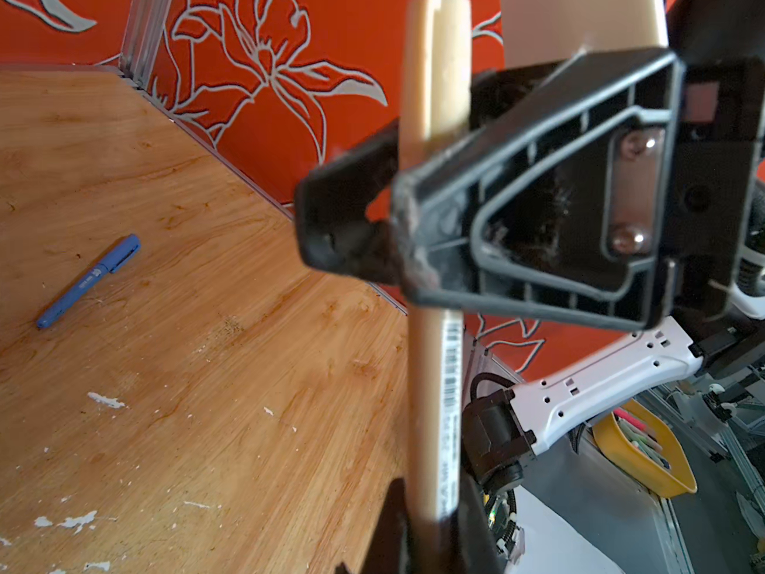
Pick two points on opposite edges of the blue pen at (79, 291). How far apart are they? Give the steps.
Actual span: about 13.0 cm
Opposite edges: (40, 328), (137, 237)
Apparent span = sqrt((137 - 40)^2 + (328 - 237)^2) = 133 px
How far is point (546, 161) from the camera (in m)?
0.072
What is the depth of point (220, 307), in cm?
47.3
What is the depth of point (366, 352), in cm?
57.2
